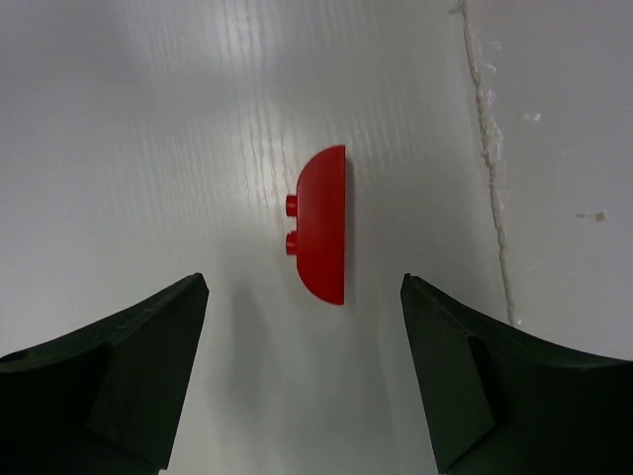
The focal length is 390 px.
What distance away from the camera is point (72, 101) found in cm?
17.9

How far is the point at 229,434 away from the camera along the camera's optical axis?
0.628ft

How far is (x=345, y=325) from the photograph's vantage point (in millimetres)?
184

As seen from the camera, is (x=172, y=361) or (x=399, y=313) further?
(x=399, y=313)

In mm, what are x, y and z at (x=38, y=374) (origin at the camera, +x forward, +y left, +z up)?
(63, 46, -22)

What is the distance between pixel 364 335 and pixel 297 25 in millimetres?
145

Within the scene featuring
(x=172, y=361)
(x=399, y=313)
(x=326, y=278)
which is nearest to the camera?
(x=172, y=361)

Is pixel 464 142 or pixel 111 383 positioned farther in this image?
pixel 464 142

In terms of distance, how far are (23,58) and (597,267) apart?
0.280m

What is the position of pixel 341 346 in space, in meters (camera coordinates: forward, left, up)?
(0.185, -0.010, -0.052)

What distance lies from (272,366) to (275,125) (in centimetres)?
11.4

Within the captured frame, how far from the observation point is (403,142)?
175mm

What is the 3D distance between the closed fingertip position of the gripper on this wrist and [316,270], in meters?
0.010

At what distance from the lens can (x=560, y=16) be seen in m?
0.165

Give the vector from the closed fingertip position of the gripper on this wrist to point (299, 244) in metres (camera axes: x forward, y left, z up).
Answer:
(0.005, 0.002, 0.016)

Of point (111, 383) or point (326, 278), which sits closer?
point (111, 383)

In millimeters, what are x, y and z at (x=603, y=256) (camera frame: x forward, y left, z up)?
(173, -128, -8)

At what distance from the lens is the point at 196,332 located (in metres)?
0.144

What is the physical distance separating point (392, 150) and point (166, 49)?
0.369 feet

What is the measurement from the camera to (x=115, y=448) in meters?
0.086

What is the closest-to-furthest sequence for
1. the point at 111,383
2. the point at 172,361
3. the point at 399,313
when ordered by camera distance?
1. the point at 111,383
2. the point at 172,361
3. the point at 399,313

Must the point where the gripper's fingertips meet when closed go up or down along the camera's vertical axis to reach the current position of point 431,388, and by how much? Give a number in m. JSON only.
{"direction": "down", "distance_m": 0.026}

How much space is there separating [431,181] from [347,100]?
53 mm

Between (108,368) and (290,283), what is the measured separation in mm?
105

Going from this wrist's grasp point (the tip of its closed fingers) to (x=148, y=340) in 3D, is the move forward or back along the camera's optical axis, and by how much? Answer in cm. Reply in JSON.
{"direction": "back", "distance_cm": 4.6}

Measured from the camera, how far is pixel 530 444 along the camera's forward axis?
0.065m

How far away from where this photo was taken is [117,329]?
0.094m
